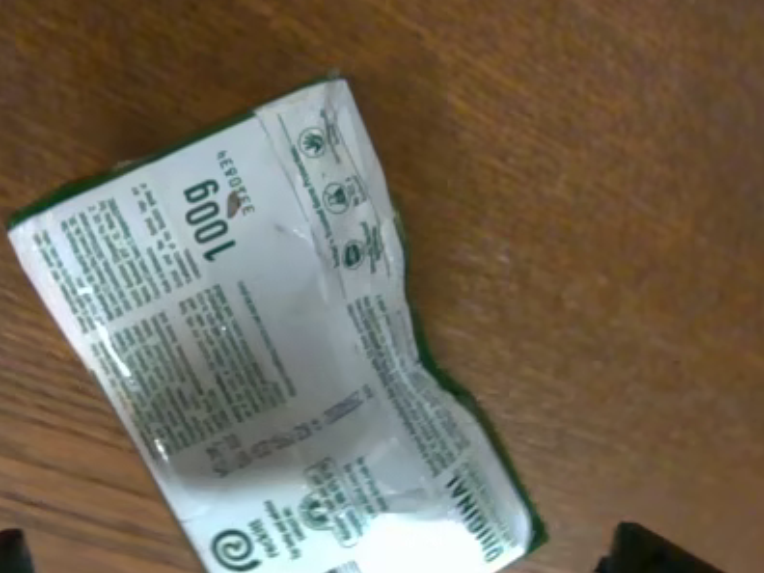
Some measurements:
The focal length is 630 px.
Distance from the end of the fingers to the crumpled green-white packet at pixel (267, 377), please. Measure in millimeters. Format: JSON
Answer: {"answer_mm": 29}
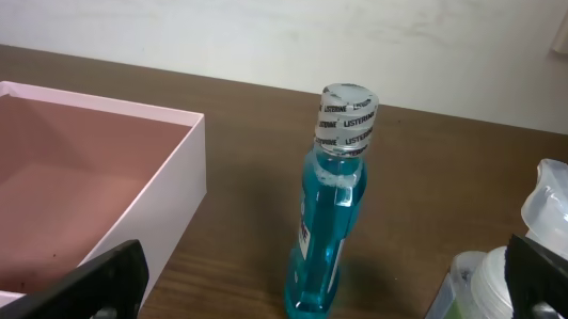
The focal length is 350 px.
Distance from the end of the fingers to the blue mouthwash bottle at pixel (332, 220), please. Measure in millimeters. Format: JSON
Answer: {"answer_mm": 101}
